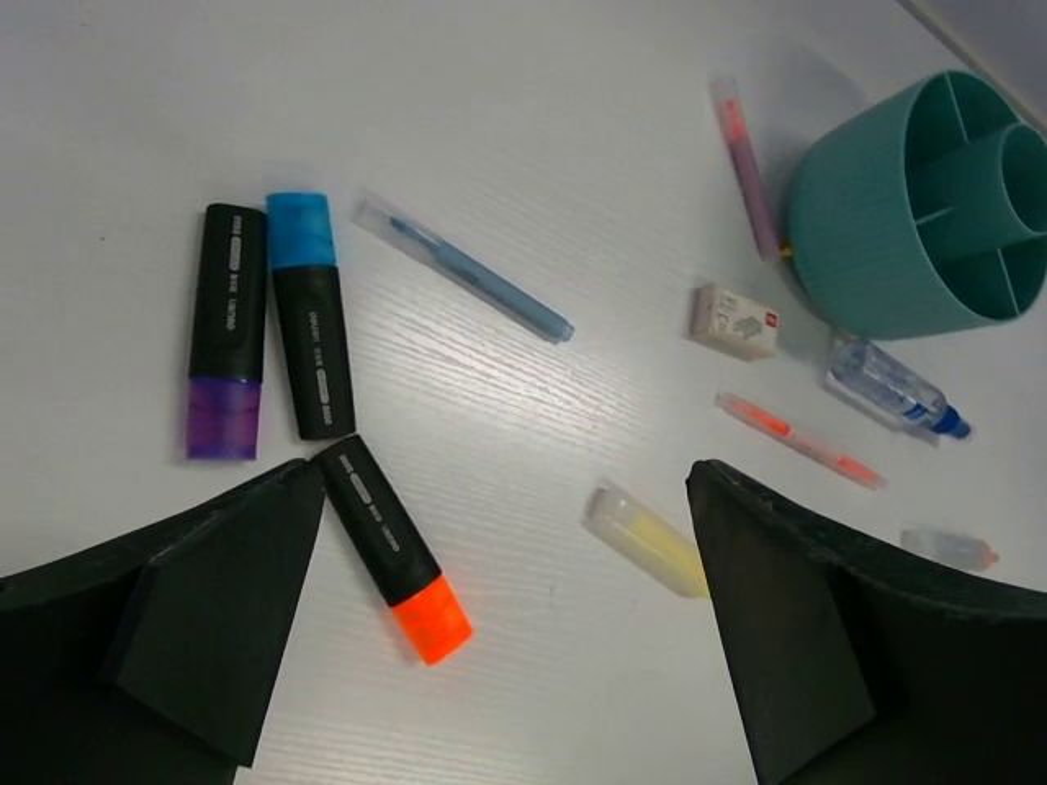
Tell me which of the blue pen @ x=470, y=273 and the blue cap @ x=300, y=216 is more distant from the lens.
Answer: the blue pen
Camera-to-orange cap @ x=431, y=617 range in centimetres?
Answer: 27.6 cm
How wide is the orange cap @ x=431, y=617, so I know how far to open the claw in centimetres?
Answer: 2.5 cm
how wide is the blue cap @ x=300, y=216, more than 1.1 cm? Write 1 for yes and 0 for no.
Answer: 1
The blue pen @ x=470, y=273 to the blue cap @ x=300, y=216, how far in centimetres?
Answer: 8.2 cm
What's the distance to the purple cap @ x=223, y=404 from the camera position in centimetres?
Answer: 24.8 cm
